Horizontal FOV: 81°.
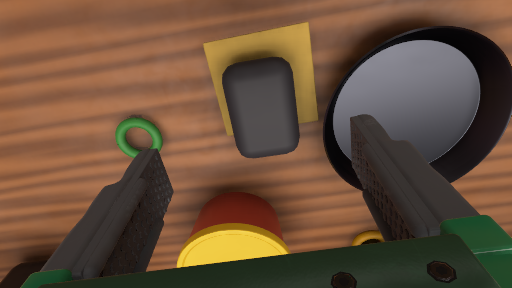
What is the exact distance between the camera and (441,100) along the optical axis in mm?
274

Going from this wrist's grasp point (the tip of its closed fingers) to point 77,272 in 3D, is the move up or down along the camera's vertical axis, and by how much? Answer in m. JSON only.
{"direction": "down", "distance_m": 0.030}

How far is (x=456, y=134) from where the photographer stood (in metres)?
0.29

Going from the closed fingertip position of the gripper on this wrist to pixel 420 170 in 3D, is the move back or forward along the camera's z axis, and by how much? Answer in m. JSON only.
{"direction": "back", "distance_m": 0.056}

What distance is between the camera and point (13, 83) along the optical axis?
10.77 inches

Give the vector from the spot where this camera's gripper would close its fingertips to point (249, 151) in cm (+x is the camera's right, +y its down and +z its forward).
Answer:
(-0.6, 0.0, 11.6)

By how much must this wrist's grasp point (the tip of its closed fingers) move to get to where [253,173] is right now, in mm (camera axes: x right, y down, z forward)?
(-3, 25, 166)

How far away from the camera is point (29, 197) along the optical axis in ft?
1.10

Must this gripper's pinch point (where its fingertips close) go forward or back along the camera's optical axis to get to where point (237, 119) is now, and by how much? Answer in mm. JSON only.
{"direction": "forward", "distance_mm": 102}

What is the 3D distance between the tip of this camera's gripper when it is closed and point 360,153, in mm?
51

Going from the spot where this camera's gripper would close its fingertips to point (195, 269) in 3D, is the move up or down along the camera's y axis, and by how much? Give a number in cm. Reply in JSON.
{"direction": "down", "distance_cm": 2.1}

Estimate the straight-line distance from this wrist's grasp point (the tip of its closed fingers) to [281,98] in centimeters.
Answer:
10.4

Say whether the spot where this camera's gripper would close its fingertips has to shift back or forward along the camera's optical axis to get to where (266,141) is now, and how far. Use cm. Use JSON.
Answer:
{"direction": "forward", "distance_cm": 11.0}

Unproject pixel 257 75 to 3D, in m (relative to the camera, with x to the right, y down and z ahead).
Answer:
(0.001, -0.054, 0.237)

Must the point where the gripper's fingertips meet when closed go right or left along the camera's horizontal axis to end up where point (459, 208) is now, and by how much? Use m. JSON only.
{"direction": "right", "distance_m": 0.054}

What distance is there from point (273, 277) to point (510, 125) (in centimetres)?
33.8

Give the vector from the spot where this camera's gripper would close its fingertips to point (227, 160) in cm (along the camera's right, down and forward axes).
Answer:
(-3.0, 1.1, 15.9)

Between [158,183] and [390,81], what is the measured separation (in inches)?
8.59

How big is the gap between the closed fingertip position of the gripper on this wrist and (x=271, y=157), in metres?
0.16

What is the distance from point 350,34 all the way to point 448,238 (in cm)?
22.4
